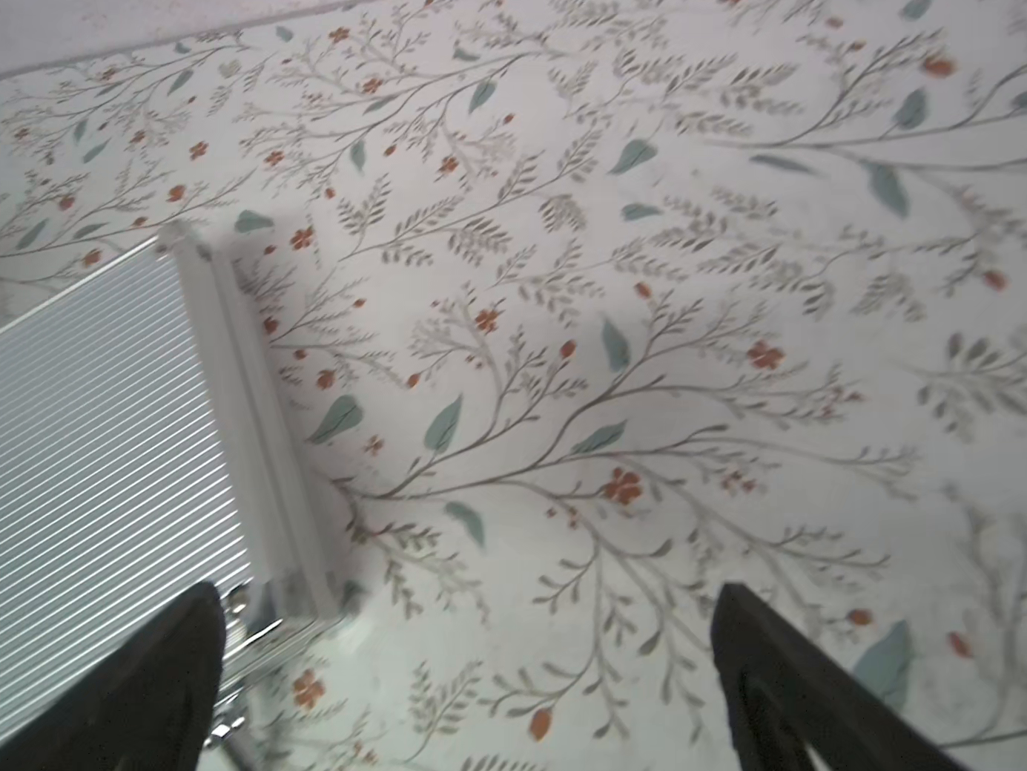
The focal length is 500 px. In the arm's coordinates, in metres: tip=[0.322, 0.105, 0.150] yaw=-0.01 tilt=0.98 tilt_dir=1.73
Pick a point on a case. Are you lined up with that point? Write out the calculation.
Case: at (26, 481)
Going straight down, the gripper lands at: (547, 622)
Gap right in the image: about -0.232 m
Gap up in the image: about 0.052 m
Image right, in the arm's axes = (cos(yaw), sin(yaw)) = (cos(-0.01), sin(-0.01)) = (1.000, -0.010)
Image up, in the arm's axes = (-sin(yaw), cos(yaw)) = (0.010, 1.000)
Move = gap right * image right + gap up * image up = -0.232 * (1.000, -0.010) + 0.052 * (0.010, 1.000) = (-0.231, 0.054) m
Target = tip + move = (0.322, 0.105) + (-0.231, 0.054) = (0.091, 0.159) m
Distance to move = sqrt((-0.231)^2 + 0.054^2) = 0.237 m
Lined up (within 0.02 m)? 0.237 >= 0.02, so no
